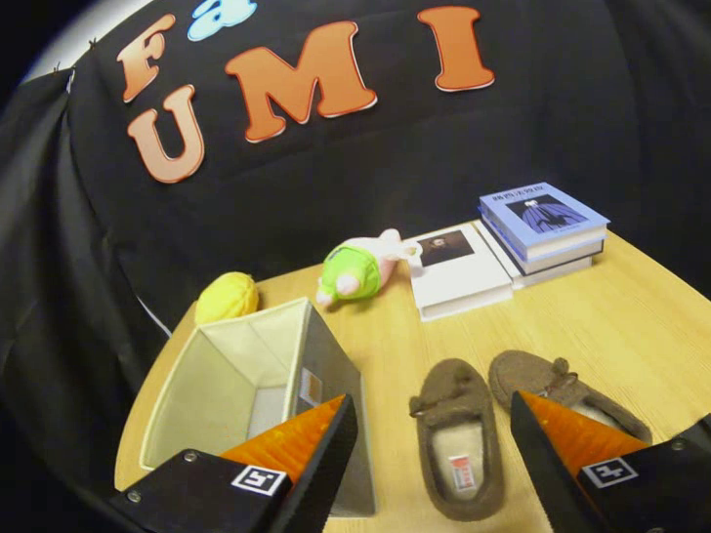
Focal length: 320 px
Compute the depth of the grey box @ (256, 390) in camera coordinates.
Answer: 0.459m
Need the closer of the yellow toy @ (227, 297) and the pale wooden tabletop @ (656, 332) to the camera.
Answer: the pale wooden tabletop
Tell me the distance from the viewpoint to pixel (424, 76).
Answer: 0.649m
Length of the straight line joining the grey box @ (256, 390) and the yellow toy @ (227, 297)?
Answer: 0.249m
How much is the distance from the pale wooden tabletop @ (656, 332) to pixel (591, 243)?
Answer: 0.204m
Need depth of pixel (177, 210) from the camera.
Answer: 0.886m
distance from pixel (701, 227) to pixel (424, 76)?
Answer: 0.932m
